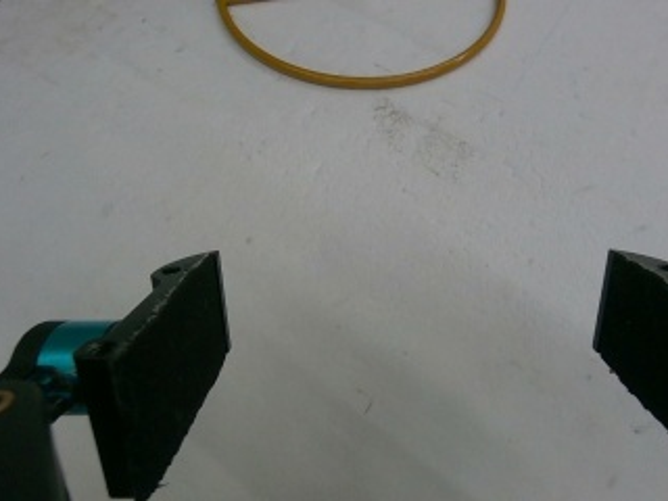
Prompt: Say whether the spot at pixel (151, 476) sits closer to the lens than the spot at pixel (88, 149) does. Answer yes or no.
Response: yes

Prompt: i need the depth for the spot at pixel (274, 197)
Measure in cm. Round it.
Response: 19 cm or so.

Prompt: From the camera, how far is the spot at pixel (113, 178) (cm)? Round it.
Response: 20 cm or so.

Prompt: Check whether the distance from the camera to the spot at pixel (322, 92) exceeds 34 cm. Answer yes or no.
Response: no

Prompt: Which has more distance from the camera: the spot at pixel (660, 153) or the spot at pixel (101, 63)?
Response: That's the spot at pixel (101, 63).

